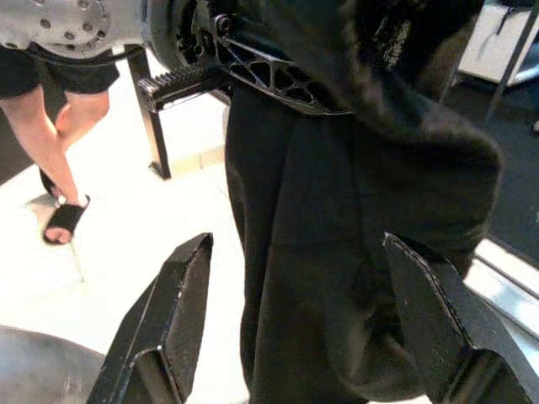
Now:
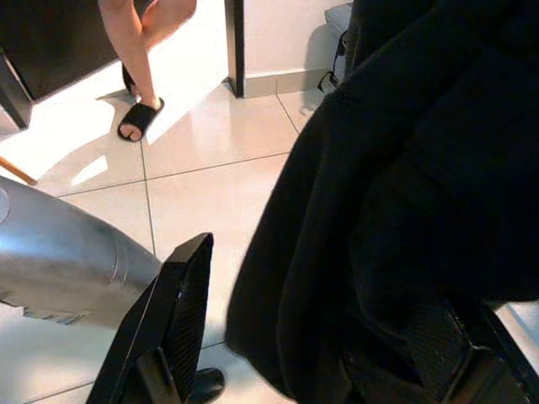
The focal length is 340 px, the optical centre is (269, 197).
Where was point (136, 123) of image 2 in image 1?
[62, 224]
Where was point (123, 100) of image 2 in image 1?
[44, 204]
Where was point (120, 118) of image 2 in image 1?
[43, 223]
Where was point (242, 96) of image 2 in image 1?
[169, 176]
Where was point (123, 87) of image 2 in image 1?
[44, 192]
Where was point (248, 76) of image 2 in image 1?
[171, 158]
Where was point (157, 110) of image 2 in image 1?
[83, 207]
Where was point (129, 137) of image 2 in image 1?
[57, 240]
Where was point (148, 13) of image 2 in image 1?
[62, 119]
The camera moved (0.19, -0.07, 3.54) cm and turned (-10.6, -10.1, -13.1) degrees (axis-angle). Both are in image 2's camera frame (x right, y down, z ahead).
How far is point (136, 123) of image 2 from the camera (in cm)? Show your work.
Same point in image 1: (62, 224)
Lens distortion: small
With the camera's turn undone = (62, 224) rotated by (10.6, 10.1, 13.1) degrees = (141, 124)
Shift in x = 141 − 136 = 5 px, too small to triangulate
Depth by eye ≈ 110.4 cm
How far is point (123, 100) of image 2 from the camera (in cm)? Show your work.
Same point in image 1: (44, 204)
Lens distortion: small
With the camera's turn undone = (44, 204) rotated by (10.6, 10.1, 13.1) degrees = (128, 102)
Shift in x = 128 − 123 = 5 px, too small to triangulate
Depth by eye ≈ 124.2 cm
